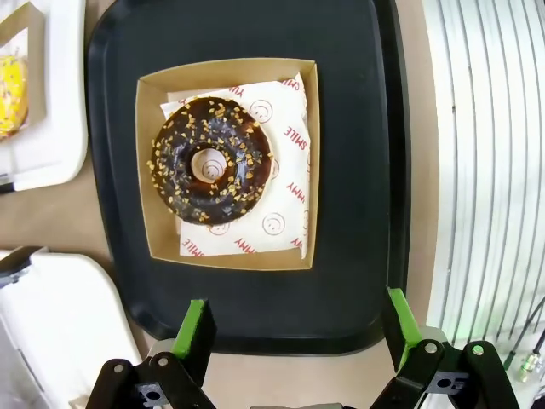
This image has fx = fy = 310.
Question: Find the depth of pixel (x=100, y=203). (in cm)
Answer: 25.7 cm

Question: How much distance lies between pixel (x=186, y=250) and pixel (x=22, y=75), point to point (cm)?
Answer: 26.4 cm

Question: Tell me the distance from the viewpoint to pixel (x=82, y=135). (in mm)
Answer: 233 mm

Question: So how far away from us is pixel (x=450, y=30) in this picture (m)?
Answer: 0.294 m

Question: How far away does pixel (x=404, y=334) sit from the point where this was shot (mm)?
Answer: 97 mm

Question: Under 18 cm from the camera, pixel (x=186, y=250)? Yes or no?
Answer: No

